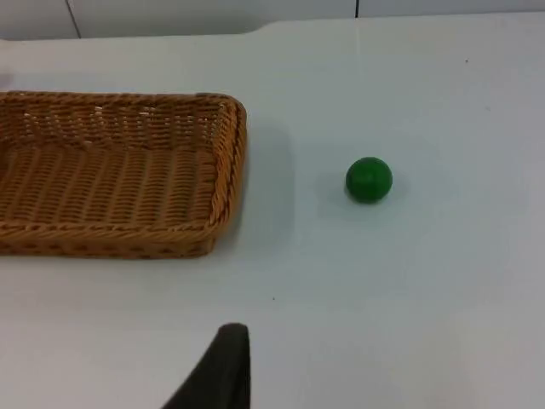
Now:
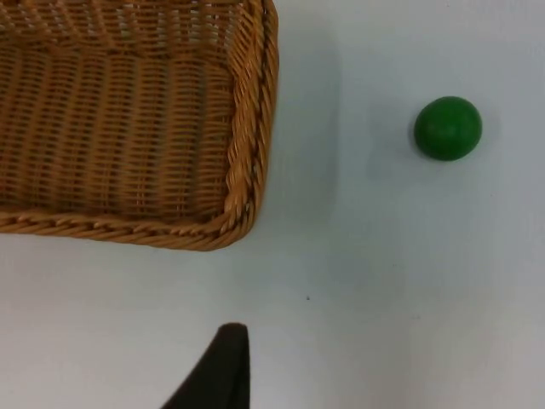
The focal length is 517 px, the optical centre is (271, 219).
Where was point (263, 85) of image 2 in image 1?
[236, 146]
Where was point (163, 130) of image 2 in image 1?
[166, 189]
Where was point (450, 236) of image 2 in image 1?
[380, 252]
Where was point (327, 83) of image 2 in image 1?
[284, 163]
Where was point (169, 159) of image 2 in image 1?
[168, 207]
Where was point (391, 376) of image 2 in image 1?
[341, 349]
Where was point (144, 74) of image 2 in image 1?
[153, 158]
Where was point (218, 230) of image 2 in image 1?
[203, 225]
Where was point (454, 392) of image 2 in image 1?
[392, 358]
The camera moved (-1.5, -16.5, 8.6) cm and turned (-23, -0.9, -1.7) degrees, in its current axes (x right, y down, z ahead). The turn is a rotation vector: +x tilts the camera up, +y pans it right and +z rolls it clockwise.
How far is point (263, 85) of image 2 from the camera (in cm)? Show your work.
Match in image 1: (236, 146)
Lens distortion: small
Corrected for the turn = (236, 146) rotated by (23, 0.9, 1.7) degrees = (245, -93)
Disparity in y = -93 - 85 = -178 px
Pixels from centre = -93 - 219 = -312 px
Depth = (focal length * move down - pixels from centre * move ahead) / disparity = (517 * (-16.5) - (-312) * 8.6) / (-178) = (-8530.5 - (-2683.2)) / (-178) = -5847.3 / (-178) = 32.9 cm
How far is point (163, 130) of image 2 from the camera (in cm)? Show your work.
Match in image 1: (166, 189)
Lens distortion: small
Corrected for the turn = (166, 189) rotated by (23, 0.9, 1.7) degrees = (167, -40)
Disparity in y = -40 - 130 = -170 px
Pixels from centre = -40 - 219 = -259 px
Depth = (focal length * move down - pixels from centre * move ahead) / disparity = (517 * (-16.5) - (-259) * 8.6) / (-170) = (-8530.5 - (-2227.4)) / (-170) = -6303.1 / (-170) = 37.1 cm
